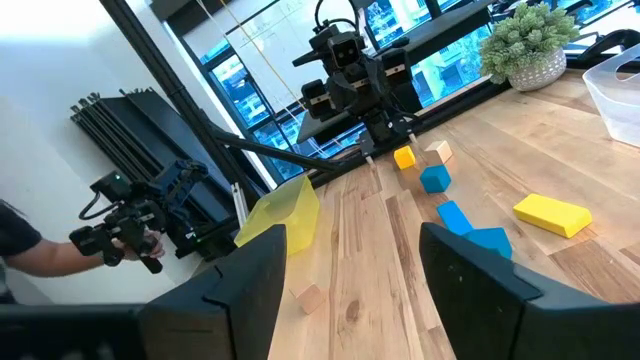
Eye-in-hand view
Coming at the blue cube at (434, 178) from the same side as the yellow block at (552, 214): is that the left or right in the camera image?
a. left
b. right
=> b
If this photo were rotated 90 degrees counterclockwise, would the yellow block at (552, 214) end up below or above the blue cube at (434, 178)?
a. above
b. below
=> a
